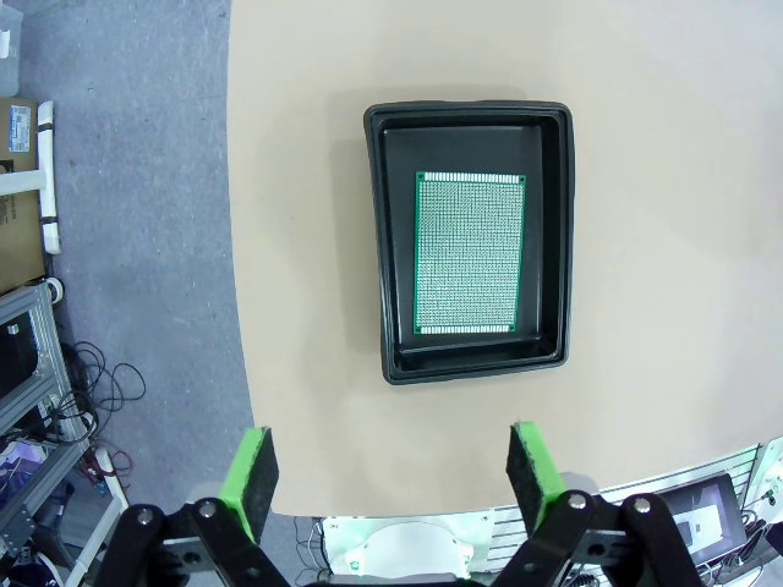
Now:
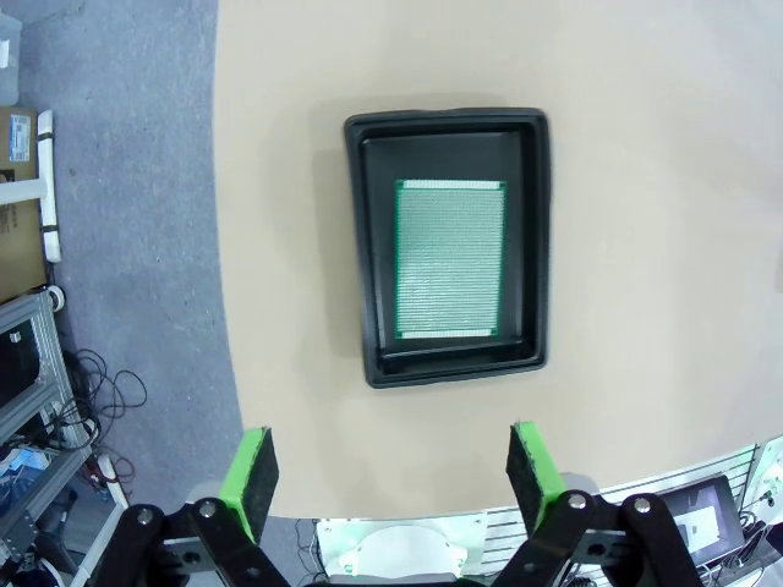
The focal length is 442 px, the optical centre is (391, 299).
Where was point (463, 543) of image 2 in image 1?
[469, 540]
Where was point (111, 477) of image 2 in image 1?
[109, 470]
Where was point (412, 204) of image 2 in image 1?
[432, 197]
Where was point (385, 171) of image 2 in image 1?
[406, 163]
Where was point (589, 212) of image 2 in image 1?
[607, 208]
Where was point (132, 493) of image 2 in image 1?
[130, 487]
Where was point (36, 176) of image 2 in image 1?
[35, 167]
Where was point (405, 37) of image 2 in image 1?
[427, 27]
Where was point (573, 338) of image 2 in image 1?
[589, 335]
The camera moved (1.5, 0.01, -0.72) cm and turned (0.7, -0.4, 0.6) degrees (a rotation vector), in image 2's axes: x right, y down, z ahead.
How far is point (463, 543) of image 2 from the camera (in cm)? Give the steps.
Same point in image 1: (469, 540)
Lens distortion: too large to triangulate
Depth by eye ~ 56.9 cm
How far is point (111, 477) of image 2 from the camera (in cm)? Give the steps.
Same point in image 1: (109, 470)
Lens distortion: too large to triangulate
Depth by eye ~ 133.7 cm
